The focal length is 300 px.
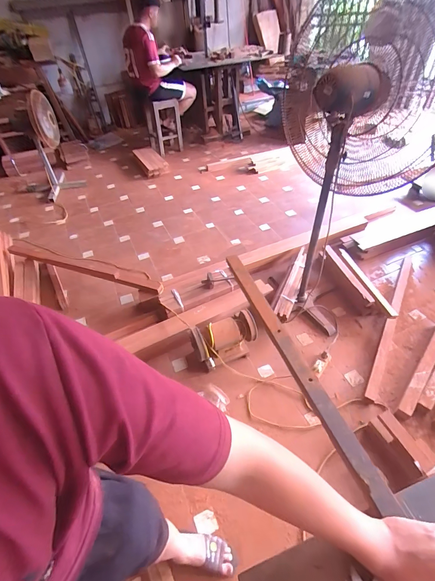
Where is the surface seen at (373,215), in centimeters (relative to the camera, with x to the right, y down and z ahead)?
(133.4, -64.2, 256.4)

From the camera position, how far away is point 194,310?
167.3 cm

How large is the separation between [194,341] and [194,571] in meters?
0.845

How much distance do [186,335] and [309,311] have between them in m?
0.721

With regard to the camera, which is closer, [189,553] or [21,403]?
[21,403]

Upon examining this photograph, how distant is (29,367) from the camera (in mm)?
159

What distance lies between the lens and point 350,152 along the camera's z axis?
1.285 meters

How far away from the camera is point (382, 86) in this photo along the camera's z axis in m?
1.173

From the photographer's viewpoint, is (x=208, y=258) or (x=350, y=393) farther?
(x=208, y=258)

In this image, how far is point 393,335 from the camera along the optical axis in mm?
1634

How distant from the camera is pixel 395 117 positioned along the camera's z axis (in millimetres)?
1159

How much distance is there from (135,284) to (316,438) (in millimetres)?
1288

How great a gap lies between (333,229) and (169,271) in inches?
51.04

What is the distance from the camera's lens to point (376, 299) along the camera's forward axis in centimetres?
173.4

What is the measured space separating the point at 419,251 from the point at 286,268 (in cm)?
107.2

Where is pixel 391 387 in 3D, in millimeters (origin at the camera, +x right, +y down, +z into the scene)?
(854, 473, 1468)

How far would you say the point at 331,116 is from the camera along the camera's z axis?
1.100 m

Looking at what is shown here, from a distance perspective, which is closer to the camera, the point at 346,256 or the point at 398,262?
the point at 346,256

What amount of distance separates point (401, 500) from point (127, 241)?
2.351 meters

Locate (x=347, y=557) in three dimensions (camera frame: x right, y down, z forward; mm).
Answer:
(177, 363, 407)

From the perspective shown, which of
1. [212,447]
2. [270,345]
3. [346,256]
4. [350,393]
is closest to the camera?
[212,447]

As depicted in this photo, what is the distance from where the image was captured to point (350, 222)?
2.391 meters

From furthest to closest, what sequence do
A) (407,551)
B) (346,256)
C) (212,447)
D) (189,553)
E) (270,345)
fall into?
1. (346,256)
2. (270,345)
3. (189,553)
4. (407,551)
5. (212,447)
